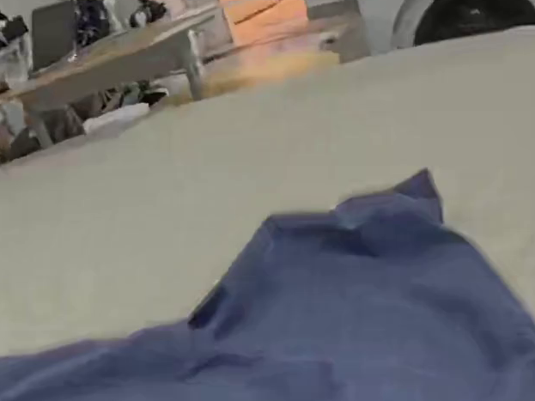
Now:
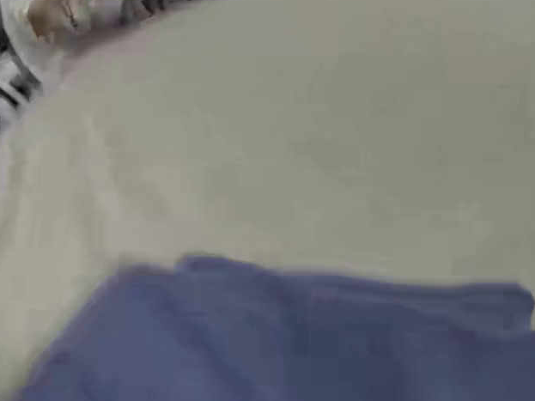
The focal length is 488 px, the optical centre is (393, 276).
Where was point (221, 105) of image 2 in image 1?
[47, 309]
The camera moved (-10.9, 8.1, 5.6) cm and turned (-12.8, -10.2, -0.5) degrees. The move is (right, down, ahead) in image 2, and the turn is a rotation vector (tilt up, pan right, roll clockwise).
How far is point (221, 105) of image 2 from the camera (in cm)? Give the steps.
Same point in image 1: (47, 309)
Lens distortion: too large to triangulate
Estimated depth ≈ 38.3 cm
